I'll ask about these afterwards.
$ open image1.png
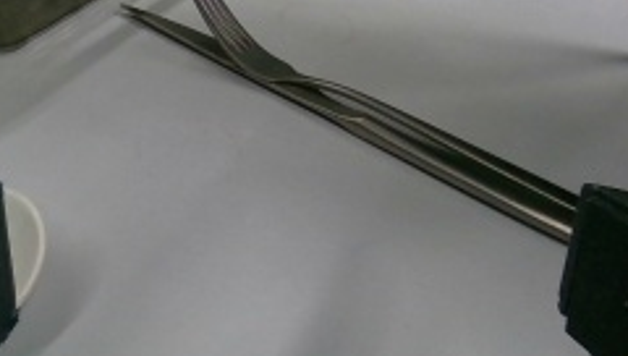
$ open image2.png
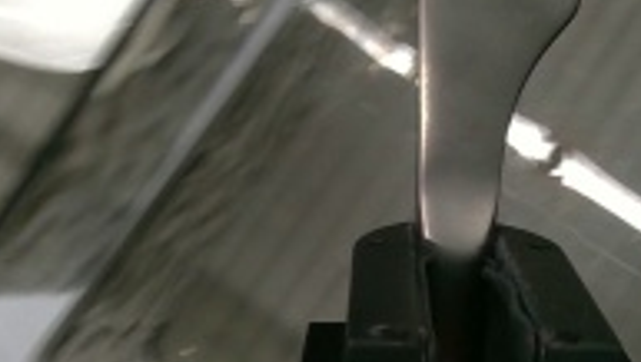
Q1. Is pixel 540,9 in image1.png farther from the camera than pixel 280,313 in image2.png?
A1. yep

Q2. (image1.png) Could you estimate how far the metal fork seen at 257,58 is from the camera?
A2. around 25.5cm

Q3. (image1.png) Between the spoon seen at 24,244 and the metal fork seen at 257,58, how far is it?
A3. around 13.9cm

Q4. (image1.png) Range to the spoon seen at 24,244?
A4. around 15.0cm

